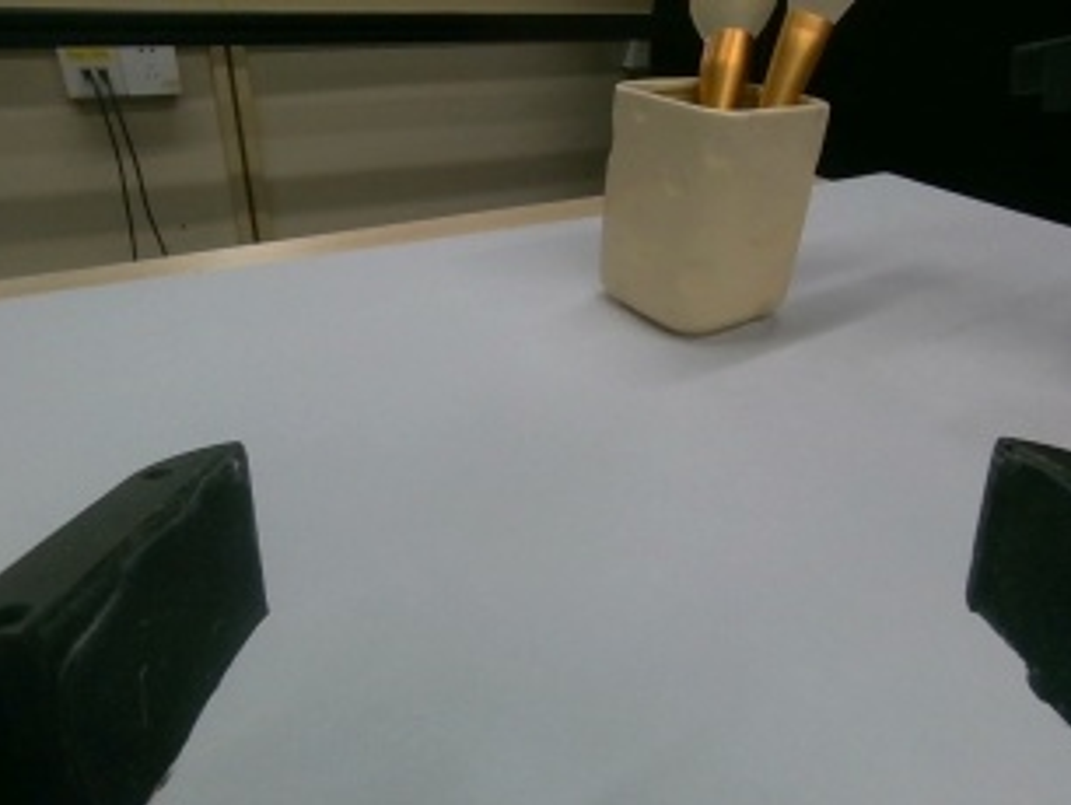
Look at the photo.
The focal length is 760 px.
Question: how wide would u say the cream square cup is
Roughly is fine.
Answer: 10 cm

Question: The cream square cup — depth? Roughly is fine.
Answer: 34 cm

